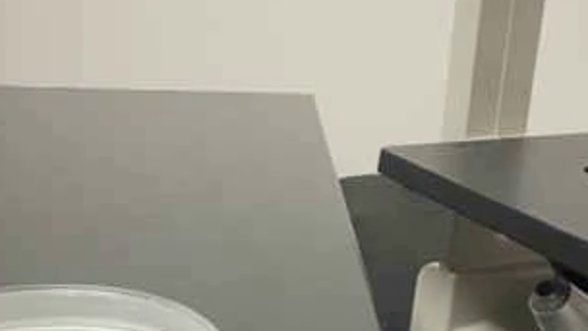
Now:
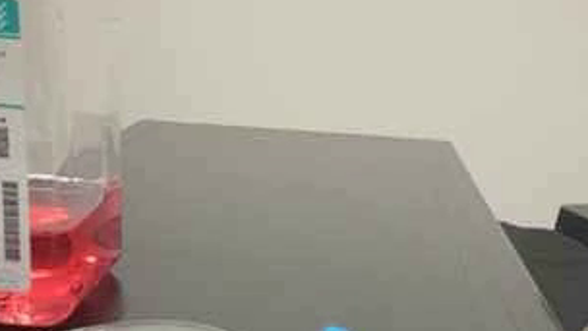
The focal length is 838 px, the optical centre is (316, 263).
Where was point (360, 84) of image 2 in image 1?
[237, 42]
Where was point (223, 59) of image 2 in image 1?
[92, 20]
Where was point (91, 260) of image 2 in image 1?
out of view
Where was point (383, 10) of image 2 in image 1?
out of view
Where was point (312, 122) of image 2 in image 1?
[191, 84]
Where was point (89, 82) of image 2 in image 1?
out of view
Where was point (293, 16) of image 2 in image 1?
out of view
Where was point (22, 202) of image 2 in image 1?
out of view
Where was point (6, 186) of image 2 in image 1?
out of view
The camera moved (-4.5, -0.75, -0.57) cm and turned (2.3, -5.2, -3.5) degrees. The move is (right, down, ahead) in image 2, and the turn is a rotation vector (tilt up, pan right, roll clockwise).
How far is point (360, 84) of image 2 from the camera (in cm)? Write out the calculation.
Match in image 1: (237, 42)
Lens distortion: small
Corrected for the turn = (237, 42) rotated by (-2.3, 5.2, 3.5) degrees = (326, 76)
Parallax in x = 326 - 360 = -34 px
Pixels from centre = 326 - 316 = 10 px
Depth = (focal length * move right - pixels from centre * move ahead) / parallax = (838 * (-4.5) - 10 * (-0.57)) / (-34) = (-3771 - (-5.7)) / (-34) = -3765.3 / (-34) = 110.7 cm
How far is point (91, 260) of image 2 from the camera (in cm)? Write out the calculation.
Match in image 1: out of view, so can't triangulate
Estimated depth: about 30.3 cm
